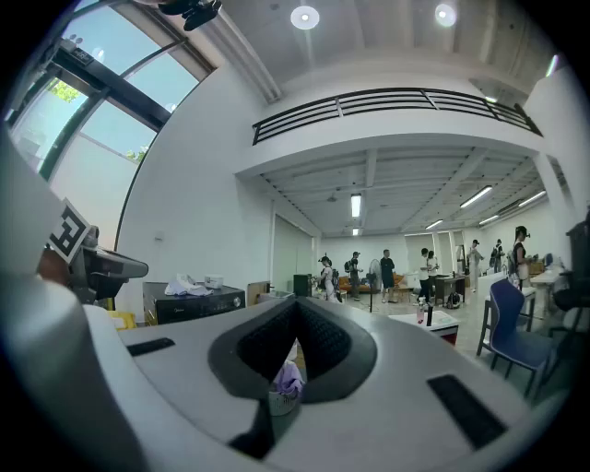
camera range to pixel (356, 178): 252 cm
pixel (244, 241) to pixel (379, 185) dist: 278 cm
viewer distance to pixel (406, 277): 448 cm
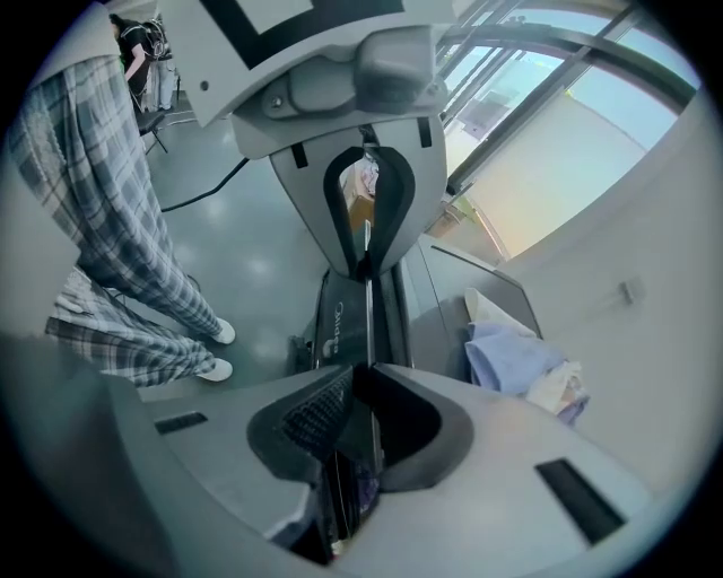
camera range to pixel (292, 346): 38 cm
pixel (392, 209) to pixel (244, 336) dist: 107 cm
viewer distance to pixel (336, 326): 15 cm
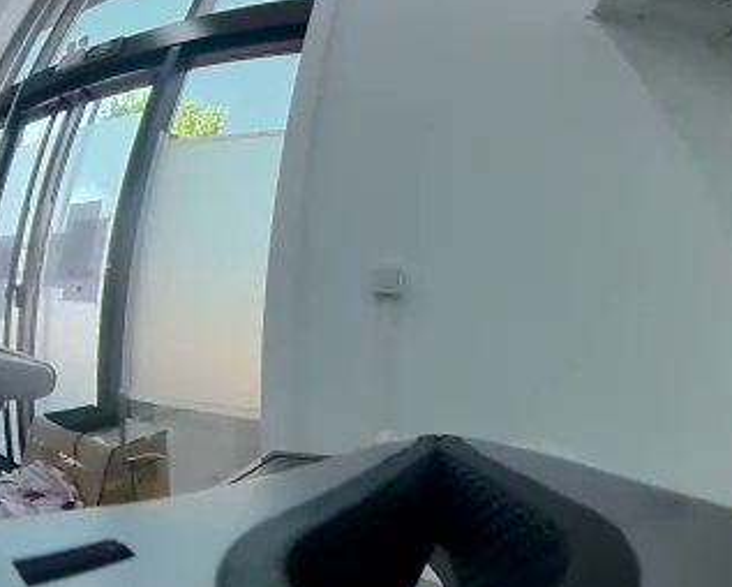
camera range to pixel (188, 197): 164 cm
pixel (483, 458) to pixel (571, 33) dist: 163 cm
viewer distance to pixel (571, 33): 102 cm
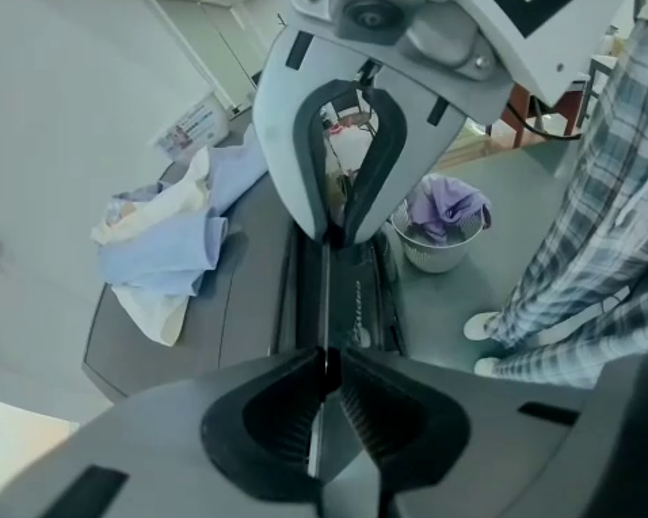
camera range to pixel (270, 221): 16 cm
pixel (172, 346) to pixel (186, 343) dist: 2 cm
viewer distance to pixel (434, 270): 88 cm
